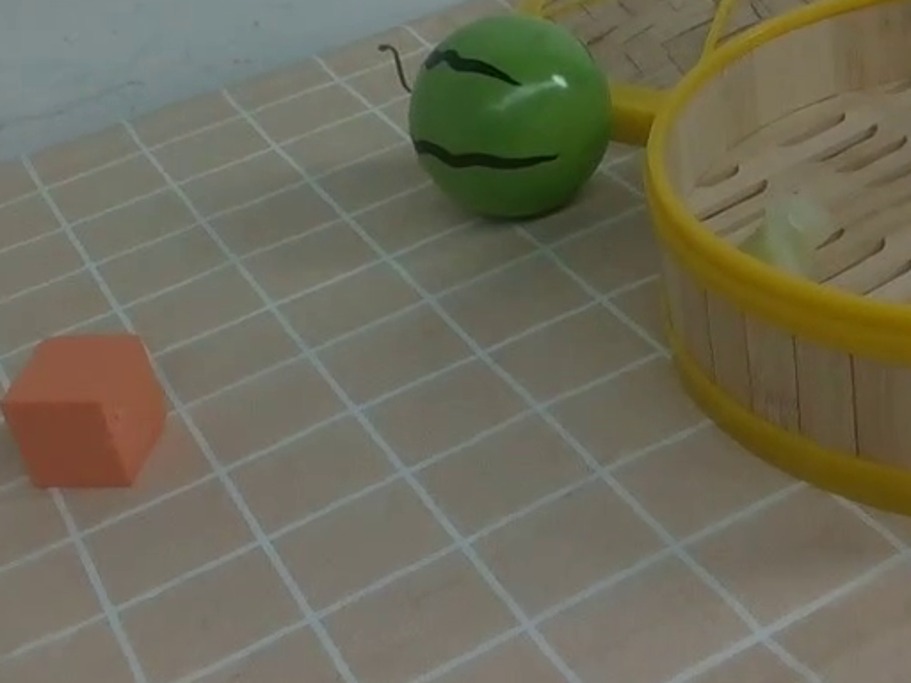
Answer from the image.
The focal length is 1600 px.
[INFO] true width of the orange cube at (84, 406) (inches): 2.0
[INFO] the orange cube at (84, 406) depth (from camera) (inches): 19.5
